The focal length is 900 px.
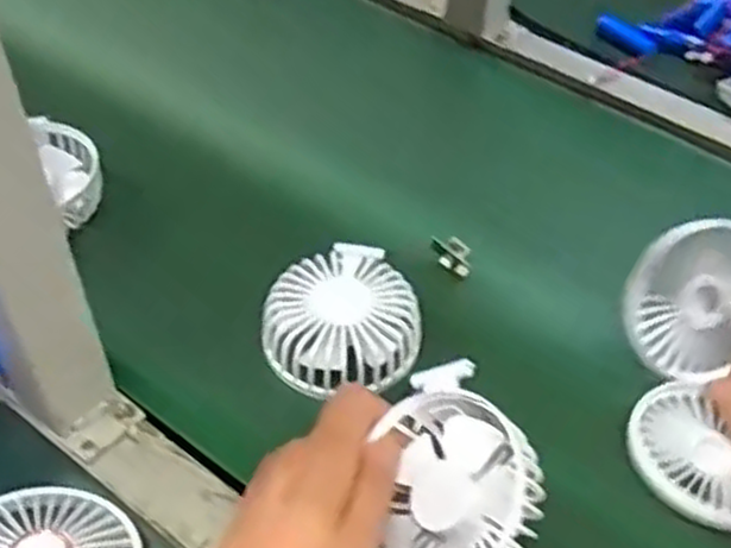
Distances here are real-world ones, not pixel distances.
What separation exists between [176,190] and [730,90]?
0.400 meters

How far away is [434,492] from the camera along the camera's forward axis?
399mm

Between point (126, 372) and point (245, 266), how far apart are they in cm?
10.6

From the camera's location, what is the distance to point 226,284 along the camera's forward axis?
0.610 meters

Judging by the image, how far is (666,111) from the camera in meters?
0.666

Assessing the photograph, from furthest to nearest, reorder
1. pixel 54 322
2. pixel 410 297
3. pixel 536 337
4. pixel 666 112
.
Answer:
1. pixel 666 112
2. pixel 536 337
3. pixel 410 297
4. pixel 54 322

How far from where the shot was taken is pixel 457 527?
0.385 meters

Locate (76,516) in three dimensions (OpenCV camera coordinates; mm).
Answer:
(-139, 117, 425)

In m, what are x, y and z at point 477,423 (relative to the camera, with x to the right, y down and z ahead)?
(0.051, 0.069, 0.410)

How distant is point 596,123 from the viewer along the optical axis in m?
0.665

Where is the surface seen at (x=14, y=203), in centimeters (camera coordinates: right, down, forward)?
(-14.5, -2.9, 37.1)

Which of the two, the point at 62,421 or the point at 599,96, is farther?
the point at 599,96

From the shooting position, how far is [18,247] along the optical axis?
1.265 feet

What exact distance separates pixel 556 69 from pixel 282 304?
0.317 meters

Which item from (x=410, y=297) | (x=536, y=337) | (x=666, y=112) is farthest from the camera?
(x=666, y=112)

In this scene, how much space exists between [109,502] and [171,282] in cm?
18.2

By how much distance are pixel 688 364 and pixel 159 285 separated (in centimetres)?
32.4

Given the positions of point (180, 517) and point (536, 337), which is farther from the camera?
point (536, 337)

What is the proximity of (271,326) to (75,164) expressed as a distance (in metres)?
0.207

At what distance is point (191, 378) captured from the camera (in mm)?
624

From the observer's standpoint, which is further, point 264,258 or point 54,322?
point 264,258

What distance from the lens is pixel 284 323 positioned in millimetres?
495

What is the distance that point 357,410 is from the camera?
16.53 inches
